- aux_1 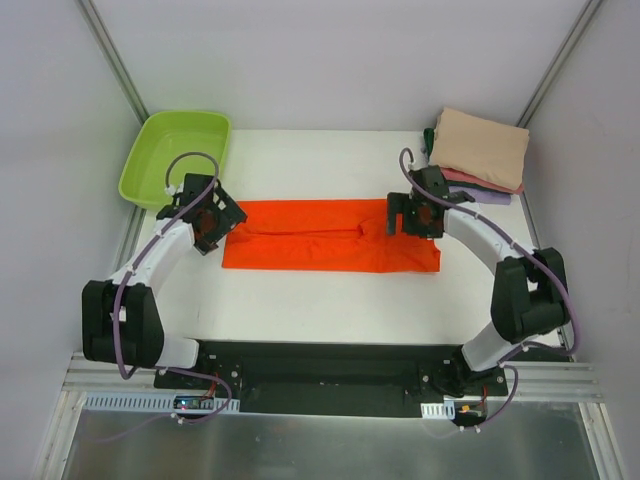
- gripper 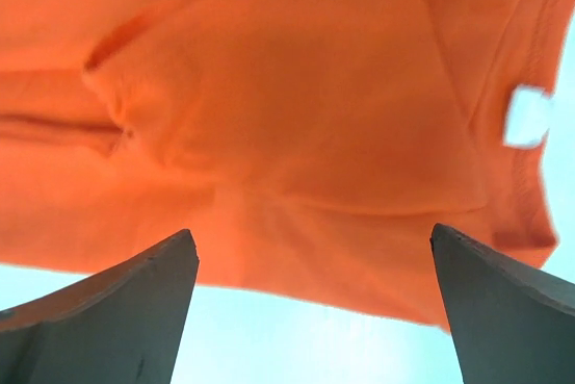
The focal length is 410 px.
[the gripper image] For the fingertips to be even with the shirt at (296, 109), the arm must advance 76 mm.
